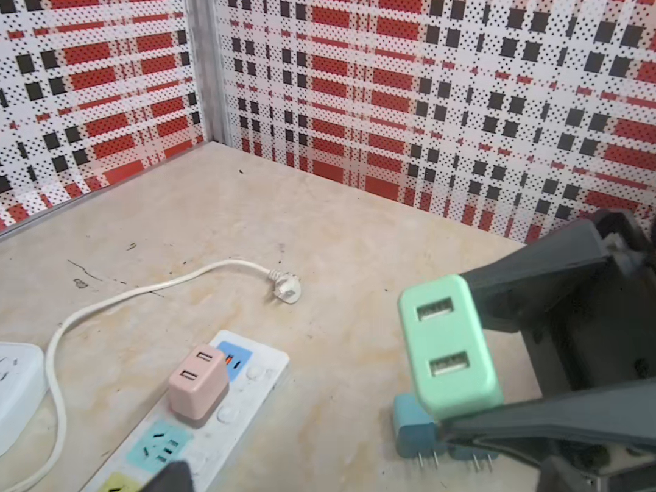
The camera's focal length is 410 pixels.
Operator: If a robot sorting these two by position mixed up its rule and ordered them right-to-left instead of left-to-right, which comes first, the mint-green USB plug near (x=455, y=382) or the pink plug near (x=200, y=382)?
(A) the pink plug (B) the mint-green USB plug
Robot: B
Operator: Say someone nudges the mint-green USB plug near (x=455, y=382) straight away from the middle of the picture. Would it slide left or right?
(A) left (B) right
Robot: B
Operator: To get the pink plug near (x=200, y=382) more centred, should the arm rotate the camera a bit left?
(A) no (B) yes
Robot: B
